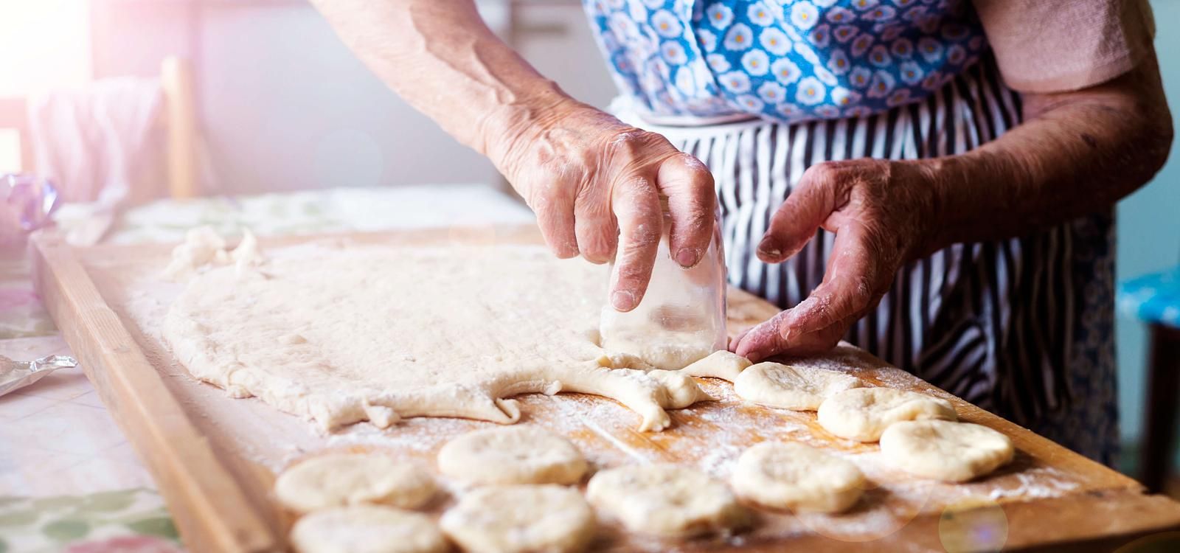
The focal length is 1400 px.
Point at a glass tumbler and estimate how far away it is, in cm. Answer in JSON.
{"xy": [672, 308], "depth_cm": 82.6}
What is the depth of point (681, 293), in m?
0.823
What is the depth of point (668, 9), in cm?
94.5
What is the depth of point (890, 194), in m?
0.848
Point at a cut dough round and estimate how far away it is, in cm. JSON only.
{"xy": [353, 482], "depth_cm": 64.9}
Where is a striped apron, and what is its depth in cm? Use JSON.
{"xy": [953, 293], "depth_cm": 98.0}
